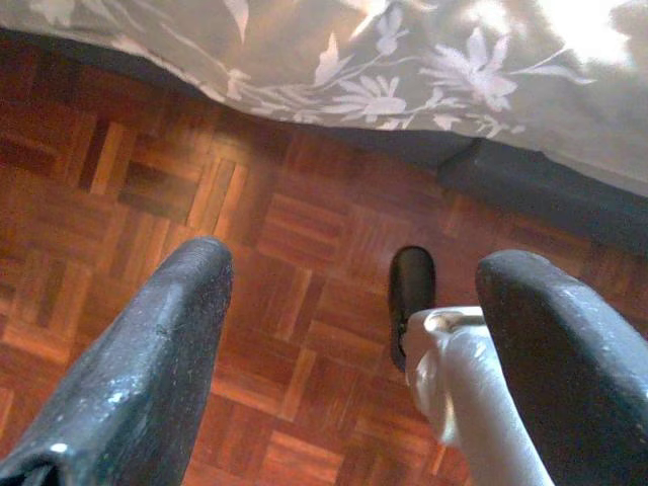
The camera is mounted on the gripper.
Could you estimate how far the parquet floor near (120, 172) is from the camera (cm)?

72.6

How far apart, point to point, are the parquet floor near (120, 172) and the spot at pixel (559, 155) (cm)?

68.9

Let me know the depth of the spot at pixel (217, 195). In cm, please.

71.3

